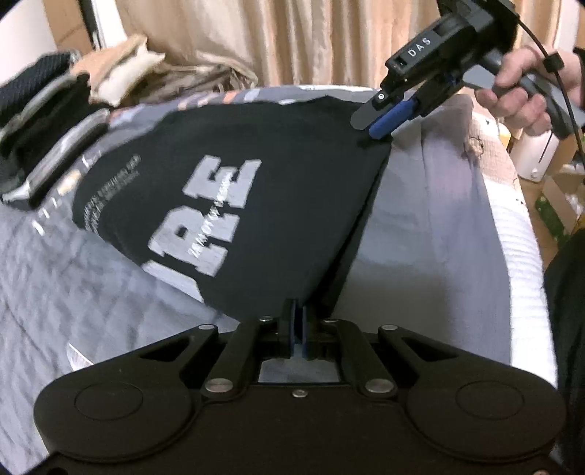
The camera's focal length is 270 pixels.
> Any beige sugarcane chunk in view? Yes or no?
no
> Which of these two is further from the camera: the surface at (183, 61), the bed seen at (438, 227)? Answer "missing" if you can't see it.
surface at (183, 61)
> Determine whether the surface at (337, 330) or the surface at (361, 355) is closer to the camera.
surface at (361, 355)
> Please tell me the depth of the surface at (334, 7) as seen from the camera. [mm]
652
